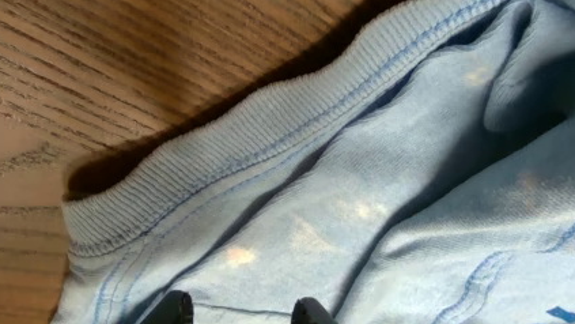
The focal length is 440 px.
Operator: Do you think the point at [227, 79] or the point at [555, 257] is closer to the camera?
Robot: The point at [227, 79]
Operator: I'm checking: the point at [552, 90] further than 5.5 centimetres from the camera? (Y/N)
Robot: Y
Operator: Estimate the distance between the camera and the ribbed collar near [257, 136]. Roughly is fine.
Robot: 11 centimetres
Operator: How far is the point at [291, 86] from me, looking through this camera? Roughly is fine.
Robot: 10 centimetres
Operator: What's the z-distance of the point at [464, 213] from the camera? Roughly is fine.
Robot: 12 centimetres
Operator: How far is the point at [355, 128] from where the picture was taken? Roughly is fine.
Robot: 11 centimetres
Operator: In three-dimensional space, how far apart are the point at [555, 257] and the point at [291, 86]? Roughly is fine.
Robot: 12 centimetres
